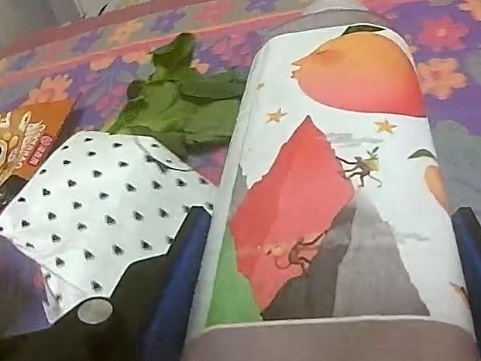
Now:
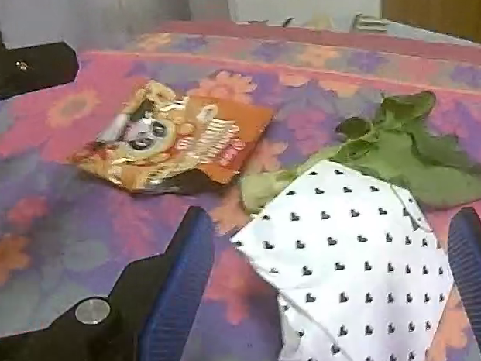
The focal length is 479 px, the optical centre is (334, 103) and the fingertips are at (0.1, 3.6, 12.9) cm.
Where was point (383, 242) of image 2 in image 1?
[125, 192]
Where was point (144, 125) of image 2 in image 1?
out of view
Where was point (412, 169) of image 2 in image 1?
[183, 113]
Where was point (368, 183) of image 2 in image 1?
[112, 142]
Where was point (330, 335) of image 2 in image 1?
[83, 292]
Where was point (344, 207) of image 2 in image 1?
[88, 170]
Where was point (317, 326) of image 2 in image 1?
[72, 286]
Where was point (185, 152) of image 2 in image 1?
[12, 162]
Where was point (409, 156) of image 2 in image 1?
[179, 102]
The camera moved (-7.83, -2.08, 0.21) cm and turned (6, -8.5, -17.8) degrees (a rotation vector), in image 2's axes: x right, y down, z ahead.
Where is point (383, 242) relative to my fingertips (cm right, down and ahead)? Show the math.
Same point in image 1: (125, 192)
Lens distortion: too large to triangulate
Depth ≈ 16.4 cm
Right of the camera = (x − centre x) × depth / focal length = (383 − 334) × 16.4 / 479 = 1.7 cm
Down from the camera = (y − centre y) × depth / focal length = (242 − 103) × 16.4 / 479 = 4.8 cm
From the fingertips = (right, down, depth) − fingertips = (1.7, 4.8, 16.4) − (0.1, 3.6, 12.9) = (1.6, 1.2, 3.5) cm
Between the fingers? no
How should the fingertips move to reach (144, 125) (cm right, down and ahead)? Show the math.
Same point in image 1: out of view, so can't triangulate
Depth ≈ 28.1 cm
Right of the camera ≈ -11.9 cm
Down from the camera ≈ 1.3 cm
From the fingertips = (right, down, depth) − fingertips = (-11.9, 1.3, 28.1) − (0.1, 3.6, 12.9) = (-12.0, -2.3, 15.2) cm
Between the fingers? no
